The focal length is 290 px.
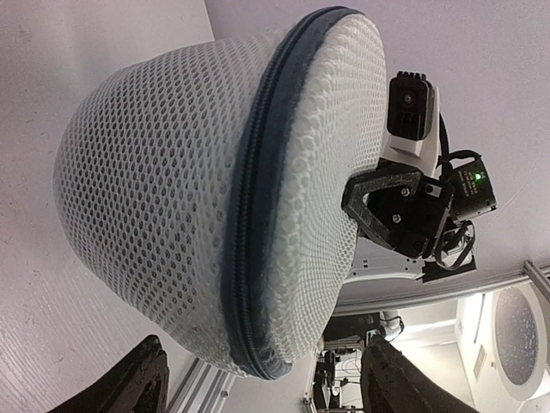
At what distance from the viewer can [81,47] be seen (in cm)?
24.5

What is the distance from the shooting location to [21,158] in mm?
180

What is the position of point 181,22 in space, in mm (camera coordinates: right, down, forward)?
(-160, -333, 460)

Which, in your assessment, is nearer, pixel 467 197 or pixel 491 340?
pixel 467 197

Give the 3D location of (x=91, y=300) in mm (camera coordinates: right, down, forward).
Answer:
(-164, 92, 229)

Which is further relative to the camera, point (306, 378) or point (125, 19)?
point (306, 378)

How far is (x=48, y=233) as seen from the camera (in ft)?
0.65

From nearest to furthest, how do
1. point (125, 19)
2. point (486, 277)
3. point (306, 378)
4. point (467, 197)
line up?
point (467, 197) < point (125, 19) < point (486, 277) < point (306, 378)

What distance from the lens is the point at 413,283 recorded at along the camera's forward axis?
73.5cm

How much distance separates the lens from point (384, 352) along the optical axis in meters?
0.08

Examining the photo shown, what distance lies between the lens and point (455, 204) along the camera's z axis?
9.79 inches

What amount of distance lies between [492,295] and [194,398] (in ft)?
13.80

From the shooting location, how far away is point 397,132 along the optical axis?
22.5 centimetres

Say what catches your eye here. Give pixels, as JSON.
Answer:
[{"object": "grey-blue zipper", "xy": [248, 230]}]

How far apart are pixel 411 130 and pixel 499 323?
3934 millimetres

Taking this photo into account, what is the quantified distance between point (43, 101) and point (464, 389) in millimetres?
5449

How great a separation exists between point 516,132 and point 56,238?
0.88 m

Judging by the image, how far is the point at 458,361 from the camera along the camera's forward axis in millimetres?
3634
